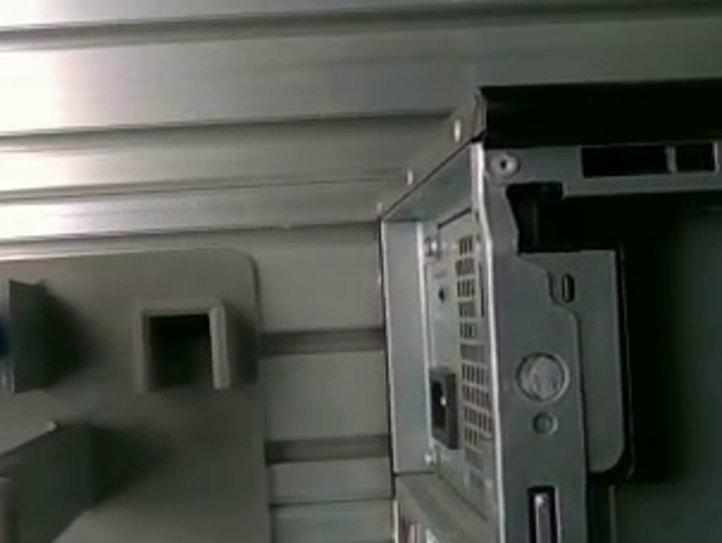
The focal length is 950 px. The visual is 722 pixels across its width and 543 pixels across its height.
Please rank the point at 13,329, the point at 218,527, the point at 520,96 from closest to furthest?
the point at 520,96 < the point at 13,329 < the point at 218,527

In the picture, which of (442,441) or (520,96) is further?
(442,441)

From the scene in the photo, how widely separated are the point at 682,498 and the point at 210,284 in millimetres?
191

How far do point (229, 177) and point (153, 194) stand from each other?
0.029 meters

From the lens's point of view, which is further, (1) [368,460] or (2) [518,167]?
(1) [368,460]

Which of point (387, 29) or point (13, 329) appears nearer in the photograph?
point (13, 329)

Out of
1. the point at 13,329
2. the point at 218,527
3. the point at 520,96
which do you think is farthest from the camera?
the point at 218,527

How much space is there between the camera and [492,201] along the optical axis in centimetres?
18.7

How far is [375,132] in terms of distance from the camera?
0.351 metres

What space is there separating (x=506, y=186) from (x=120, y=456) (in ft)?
0.661

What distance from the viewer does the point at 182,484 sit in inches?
13.14

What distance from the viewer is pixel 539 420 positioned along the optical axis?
18.3cm

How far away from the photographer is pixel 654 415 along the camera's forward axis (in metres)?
0.196

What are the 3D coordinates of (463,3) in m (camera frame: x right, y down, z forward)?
(0.037, -0.100, 0.357)

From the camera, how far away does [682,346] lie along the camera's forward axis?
0.651ft

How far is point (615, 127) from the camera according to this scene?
188 mm

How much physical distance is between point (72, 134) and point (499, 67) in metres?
0.160

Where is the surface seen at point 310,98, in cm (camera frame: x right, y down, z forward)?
(-1.9, -6.4, 34.9)

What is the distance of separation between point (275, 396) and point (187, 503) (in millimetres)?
50

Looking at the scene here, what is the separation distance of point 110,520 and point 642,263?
0.218m

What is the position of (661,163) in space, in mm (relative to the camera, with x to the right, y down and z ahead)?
(59, -21, 191)

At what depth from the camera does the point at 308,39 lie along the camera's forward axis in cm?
35.0

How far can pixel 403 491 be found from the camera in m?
0.319
